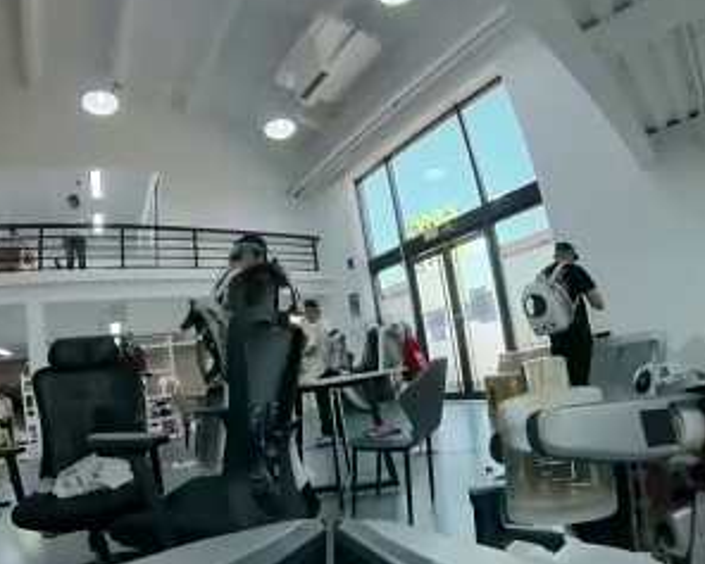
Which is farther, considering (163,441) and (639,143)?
(639,143)

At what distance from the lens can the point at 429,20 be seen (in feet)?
15.342

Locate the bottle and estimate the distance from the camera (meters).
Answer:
(563, 486), 0.158 meters

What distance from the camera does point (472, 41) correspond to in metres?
4.299

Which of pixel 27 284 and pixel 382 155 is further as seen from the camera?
pixel 382 155

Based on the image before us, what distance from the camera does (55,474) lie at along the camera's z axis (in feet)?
3.527

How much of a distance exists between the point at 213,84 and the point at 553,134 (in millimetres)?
5167

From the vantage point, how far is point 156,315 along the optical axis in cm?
590.9

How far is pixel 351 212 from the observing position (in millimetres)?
6584

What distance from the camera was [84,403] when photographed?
1303 mm

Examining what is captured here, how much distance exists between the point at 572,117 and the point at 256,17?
4341 millimetres

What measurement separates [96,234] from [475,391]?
20.610ft

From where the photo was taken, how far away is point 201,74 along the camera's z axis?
532.1 cm

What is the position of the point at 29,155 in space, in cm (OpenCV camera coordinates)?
(-507.7, -223.9, 451.4)

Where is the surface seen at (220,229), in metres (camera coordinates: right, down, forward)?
(-2.346, -0.979, 6.248)

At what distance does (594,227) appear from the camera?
3.427m

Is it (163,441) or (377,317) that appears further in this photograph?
(377,317)

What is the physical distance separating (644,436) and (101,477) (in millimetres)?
1549
